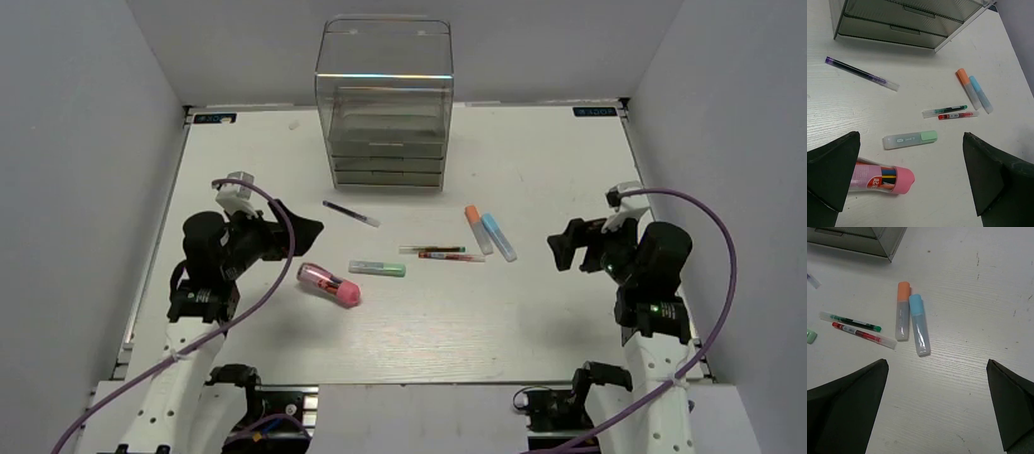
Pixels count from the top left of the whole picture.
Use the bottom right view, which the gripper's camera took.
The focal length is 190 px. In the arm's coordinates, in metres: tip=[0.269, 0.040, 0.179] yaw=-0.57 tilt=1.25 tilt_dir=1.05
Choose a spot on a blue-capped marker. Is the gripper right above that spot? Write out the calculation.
Blue-capped marker: pixel (919, 324)
Going straight down, the gripper lands at: (953, 389)
Offset right in the picture ≈ -0.061 m
Offset up in the picture ≈ 0.113 m
Picture right, in the arm's axes = (cos(yaw), sin(yaw)) = (cos(-0.57), sin(-0.57)) = (0.842, -0.540)
Picture up, in the arm's axes = (-sin(yaw), cos(yaw)) = (0.540, 0.842)
Move = offset right × picture right + offset up × picture up = -0.061 × (0.842, -0.540) + 0.113 × (0.540, 0.842) = (0.010, 0.128) m
New position = tip + move = (0.269, 0.040) + (0.010, 0.128) = (0.279, 0.168) m
Distance to move = √(0.010² + 0.128²) = 0.128 m
Lined up (within 0.02 m)? 0.128 ≥ 0.02, so no
